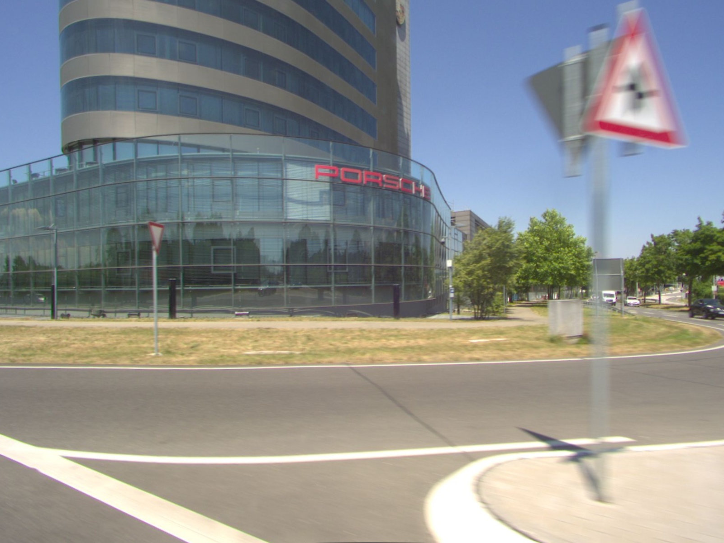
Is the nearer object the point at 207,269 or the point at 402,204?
the point at 207,269

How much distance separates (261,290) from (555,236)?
176ft

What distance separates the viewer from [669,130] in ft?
8.75

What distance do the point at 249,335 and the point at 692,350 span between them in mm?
13339

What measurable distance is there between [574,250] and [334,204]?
2120 inches

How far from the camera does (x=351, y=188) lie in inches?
1001

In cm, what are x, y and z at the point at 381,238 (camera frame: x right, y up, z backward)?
(118, 195, -2707)

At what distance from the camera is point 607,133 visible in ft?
7.73

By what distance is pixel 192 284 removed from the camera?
23.1m

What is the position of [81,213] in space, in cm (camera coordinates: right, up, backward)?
(-1621, 323, -2600)

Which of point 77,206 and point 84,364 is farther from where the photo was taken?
point 77,206

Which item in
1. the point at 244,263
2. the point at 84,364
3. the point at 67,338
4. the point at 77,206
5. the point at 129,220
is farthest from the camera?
the point at 77,206

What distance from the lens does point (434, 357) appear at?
1022cm

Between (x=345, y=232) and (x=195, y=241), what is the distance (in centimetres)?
809

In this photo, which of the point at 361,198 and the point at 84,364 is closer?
the point at 84,364

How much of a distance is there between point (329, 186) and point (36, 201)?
19.2 m

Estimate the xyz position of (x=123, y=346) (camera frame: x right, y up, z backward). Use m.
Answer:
(-6.04, -1.83, -11.32)

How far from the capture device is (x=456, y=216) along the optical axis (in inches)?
2684

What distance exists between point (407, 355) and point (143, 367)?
5609 mm

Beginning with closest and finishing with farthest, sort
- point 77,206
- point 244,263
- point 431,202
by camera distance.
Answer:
point 244,263 → point 77,206 → point 431,202

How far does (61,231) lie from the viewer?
26440 mm

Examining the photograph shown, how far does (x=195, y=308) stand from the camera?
22.7 meters

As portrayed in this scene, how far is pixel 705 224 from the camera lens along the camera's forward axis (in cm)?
4961
